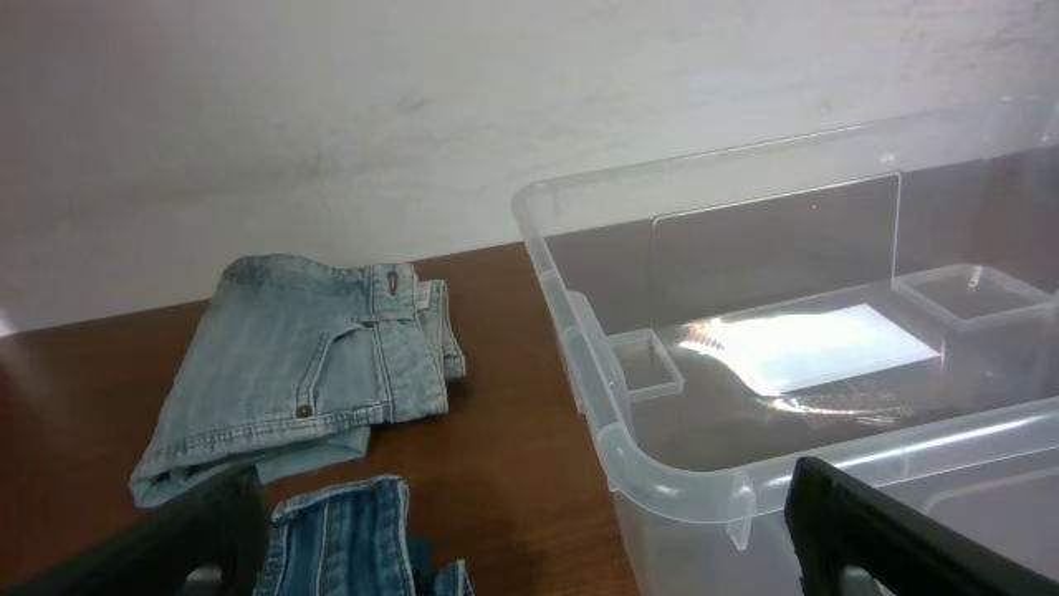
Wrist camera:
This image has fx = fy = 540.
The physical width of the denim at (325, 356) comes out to 202 mm.
